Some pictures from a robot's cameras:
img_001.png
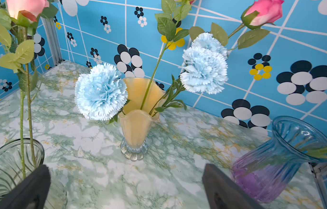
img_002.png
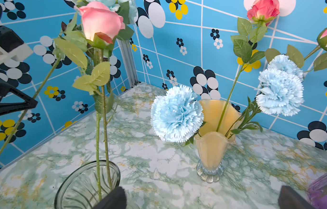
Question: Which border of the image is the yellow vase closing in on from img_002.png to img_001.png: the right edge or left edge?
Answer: Left edge.

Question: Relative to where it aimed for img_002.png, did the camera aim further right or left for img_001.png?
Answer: Right.

